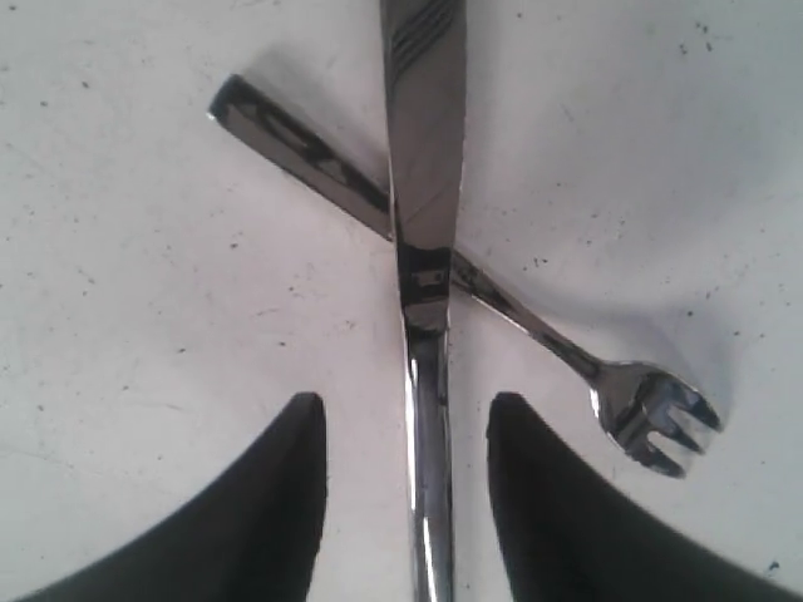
> Measuring in pixels up from the bottom edge of the photo, is the fork at pixel (x=636, y=395) at a greater height than the knife at pixel (x=422, y=30)?
1. no
2. yes
1
> Copying the photo's arrangement of the fork at pixel (x=636, y=395) and the knife at pixel (x=422, y=30) onto a shelf, which side would the knife at pixel (x=422, y=30) occupy, right or left?
1. left
2. right
1
> If a strip of tape covers one side edge of the picture far enough to hide the fork at pixel (x=636, y=395) but not the knife at pixel (x=422, y=30), which edge is it on: right or left?
1. left
2. right
2
